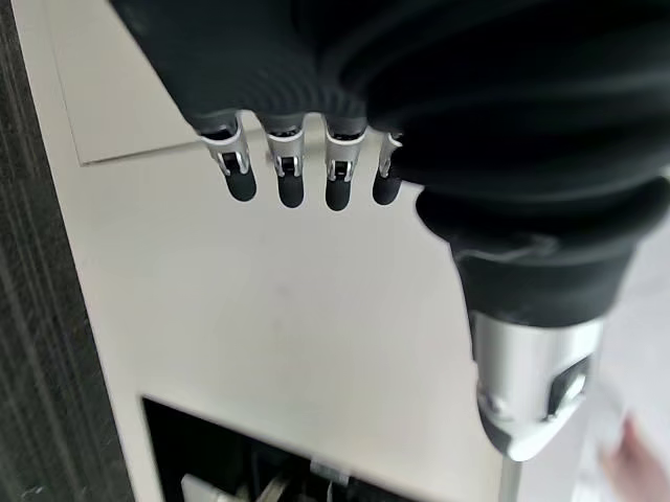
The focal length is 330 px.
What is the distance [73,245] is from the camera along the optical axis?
60.9 centimetres

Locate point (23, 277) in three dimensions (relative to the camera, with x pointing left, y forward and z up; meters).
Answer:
(0.518, 0.527, -0.012)

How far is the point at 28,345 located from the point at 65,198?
25.8cm

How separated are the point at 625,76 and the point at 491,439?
72mm

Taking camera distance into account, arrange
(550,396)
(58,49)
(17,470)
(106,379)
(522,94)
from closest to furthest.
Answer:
1. (522,94)
2. (550,396)
3. (58,49)
4. (17,470)
5. (106,379)

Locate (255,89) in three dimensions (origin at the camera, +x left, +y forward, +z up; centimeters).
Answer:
(1.9, 7.3, 4.0)

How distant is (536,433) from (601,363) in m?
0.23

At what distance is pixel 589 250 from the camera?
0.162 ft

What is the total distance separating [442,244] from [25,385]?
0.69m

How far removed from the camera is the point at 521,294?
5.5cm

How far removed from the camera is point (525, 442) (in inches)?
2.75

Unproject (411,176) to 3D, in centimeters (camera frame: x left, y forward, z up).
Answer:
(-1.3, 6.1, 1.7)

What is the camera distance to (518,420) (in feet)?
0.22

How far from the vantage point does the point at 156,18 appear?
54 mm

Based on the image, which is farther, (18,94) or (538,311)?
(18,94)

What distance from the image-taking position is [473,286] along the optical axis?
0.06 metres

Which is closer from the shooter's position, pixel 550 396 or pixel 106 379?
pixel 550 396

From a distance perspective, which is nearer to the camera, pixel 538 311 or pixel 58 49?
pixel 538 311

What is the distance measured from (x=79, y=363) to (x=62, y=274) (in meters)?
0.17

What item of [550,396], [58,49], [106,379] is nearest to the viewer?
[550,396]

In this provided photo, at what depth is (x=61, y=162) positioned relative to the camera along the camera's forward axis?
56.2cm

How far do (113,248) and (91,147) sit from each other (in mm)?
161

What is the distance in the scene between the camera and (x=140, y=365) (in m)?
0.61
